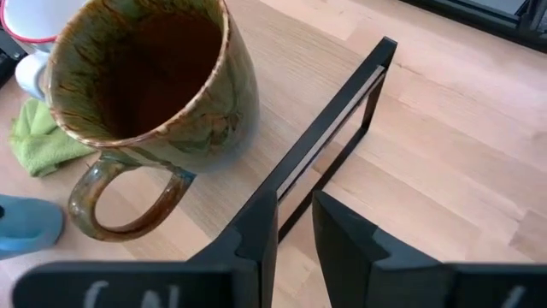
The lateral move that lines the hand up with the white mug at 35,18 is 16.1 centimetres left.
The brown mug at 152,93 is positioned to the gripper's left.
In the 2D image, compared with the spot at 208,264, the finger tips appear higher.
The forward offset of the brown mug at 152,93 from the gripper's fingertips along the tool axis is 10.7 centimetres.
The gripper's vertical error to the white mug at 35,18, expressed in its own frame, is 7.4 centimetres up.
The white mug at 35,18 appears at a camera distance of 17.4 centimetres.
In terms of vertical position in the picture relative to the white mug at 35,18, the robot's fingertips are further down.
